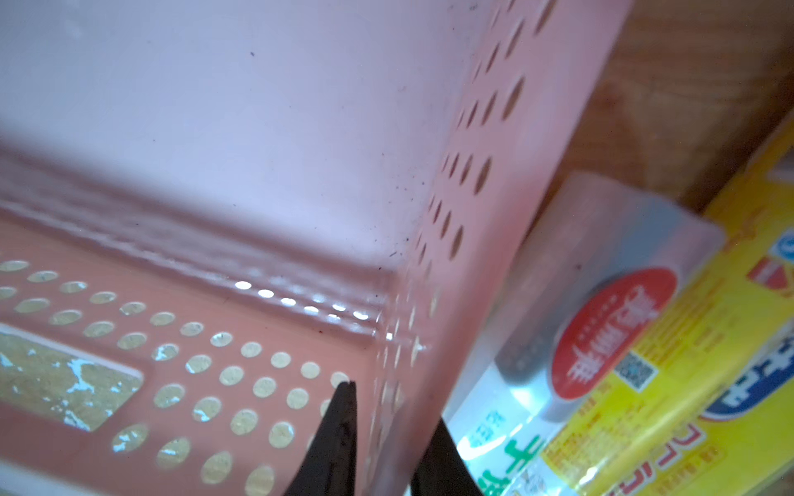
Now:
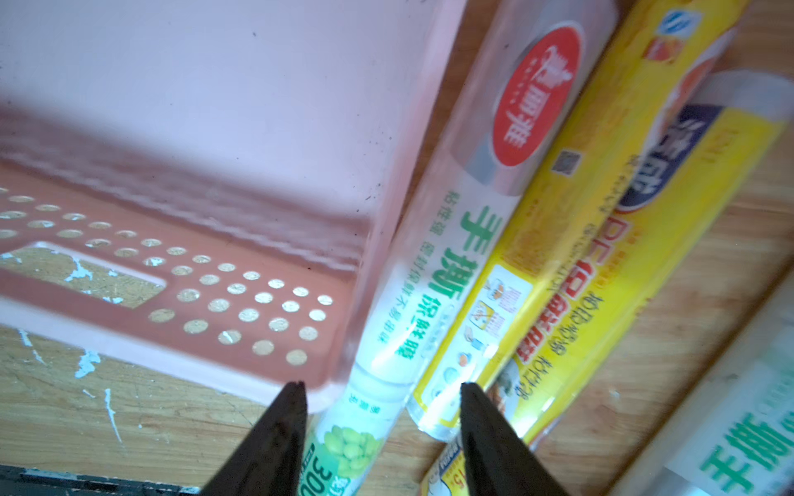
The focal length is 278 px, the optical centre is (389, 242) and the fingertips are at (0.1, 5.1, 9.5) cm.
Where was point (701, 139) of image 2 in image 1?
out of view
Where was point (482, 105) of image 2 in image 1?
[540, 327]
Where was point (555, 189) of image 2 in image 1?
[619, 395]
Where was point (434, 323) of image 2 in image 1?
out of view
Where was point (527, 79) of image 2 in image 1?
[602, 317]
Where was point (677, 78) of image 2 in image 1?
[790, 313]
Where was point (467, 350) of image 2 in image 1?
out of view
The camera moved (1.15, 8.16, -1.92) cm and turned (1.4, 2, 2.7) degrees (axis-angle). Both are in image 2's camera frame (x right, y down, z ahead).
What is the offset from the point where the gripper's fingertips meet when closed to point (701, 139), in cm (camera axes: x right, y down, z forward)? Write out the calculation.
Match in image 1: out of view, so can't triangulate
Estimated depth: about 12.6 cm
Right of the camera: about 14.2 cm
Down from the camera: about -4.3 cm
Offset = (right, down, depth) - fingertips = (14.2, -4.3, 12.6) - (0.1, 5.1, 9.5) = (14.1, -9.4, 3.1) cm
Between the fingers? no
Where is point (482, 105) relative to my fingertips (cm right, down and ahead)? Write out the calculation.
Match in image 1: (540, 327)
Lens distortion: small
Corrected for the turn = (540, 327) rotated by (-1.4, -2, -2.7) degrees = (533, 326)
Disparity in y = 326 - 105 = 221 px
Pixels from centre = 326 - 242 = 84 px
Depth = (focal length * move down - pixels from centre * move ahead) / disparity = (278 * 8.16 - 84 * (-1.92)) / 221 = (2268.48 - (-161.28)) / 221 = 2429.76 / 221 = 11.0 cm
Right of the camera: about 3.7 cm
Down from the camera: about -5.1 cm
Offset = (right, down, depth) - fingertips = (3.7, -5.1, 11.0) - (0.1, 5.1, 9.5) = (3.6, -10.2, 1.5) cm
Between the fingers? no
